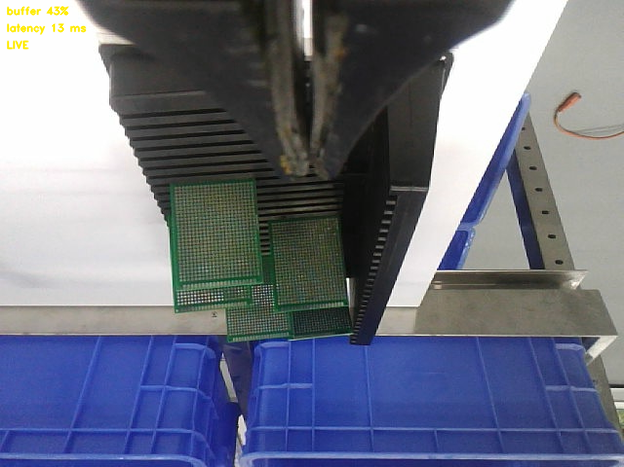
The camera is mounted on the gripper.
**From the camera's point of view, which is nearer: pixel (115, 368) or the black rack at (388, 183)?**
the black rack at (388, 183)

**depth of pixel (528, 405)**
54.1 centimetres

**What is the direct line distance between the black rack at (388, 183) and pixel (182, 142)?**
13.7 centimetres

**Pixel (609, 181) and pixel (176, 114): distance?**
171.2 centimetres

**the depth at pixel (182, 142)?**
30.5 centimetres

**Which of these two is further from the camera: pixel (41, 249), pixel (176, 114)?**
pixel (41, 249)

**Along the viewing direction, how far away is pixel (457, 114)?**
32.9 centimetres

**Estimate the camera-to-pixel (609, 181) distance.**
160.7 centimetres

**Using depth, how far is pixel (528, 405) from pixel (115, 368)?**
48.1 centimetres

